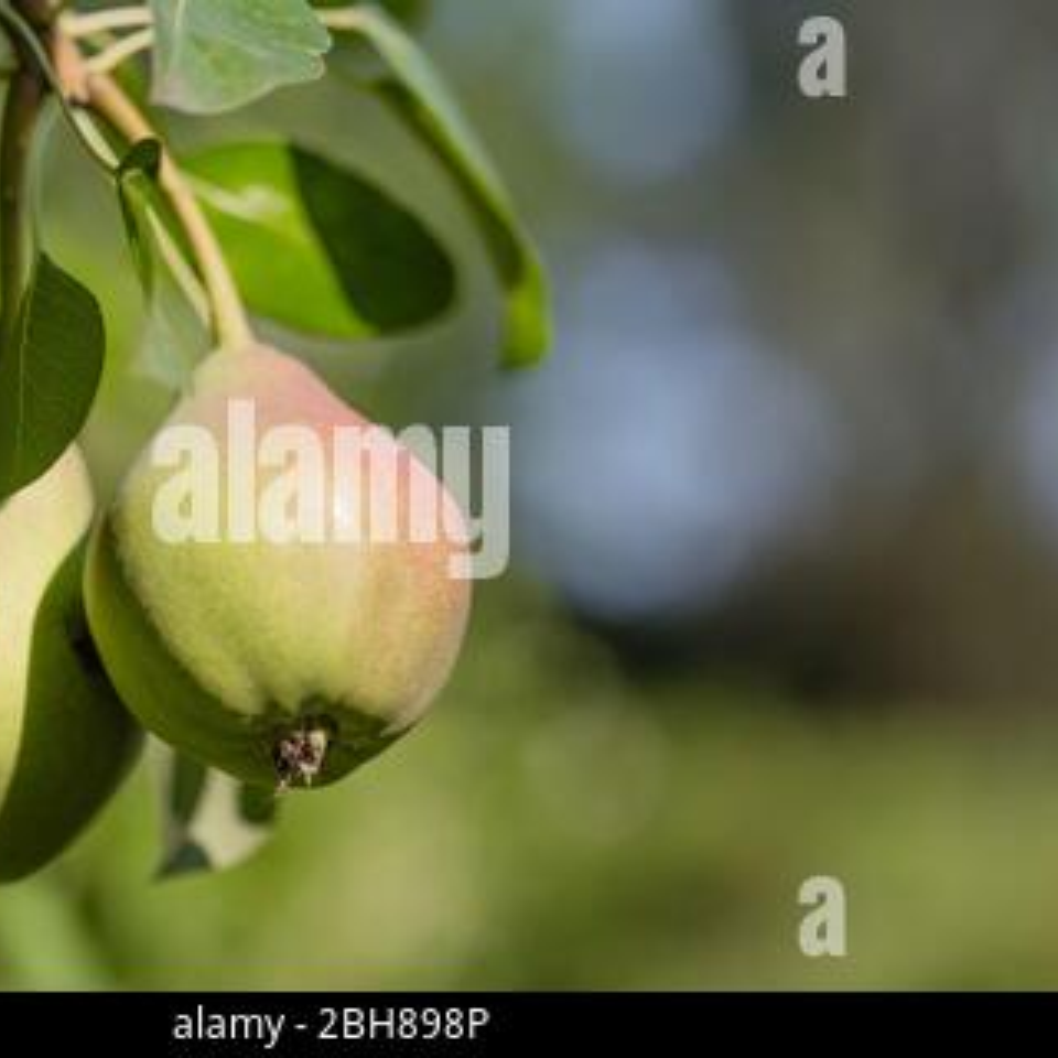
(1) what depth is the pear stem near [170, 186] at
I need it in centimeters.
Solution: about 73.0 centimeters
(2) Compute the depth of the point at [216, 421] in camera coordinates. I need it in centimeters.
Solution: about 68.9 centimeters
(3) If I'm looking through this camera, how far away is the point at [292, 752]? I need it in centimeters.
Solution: about 67.6 centimeters
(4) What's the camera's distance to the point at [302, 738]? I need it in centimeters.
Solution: about 67.5 centimeters
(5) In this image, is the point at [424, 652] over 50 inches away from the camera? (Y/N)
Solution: N
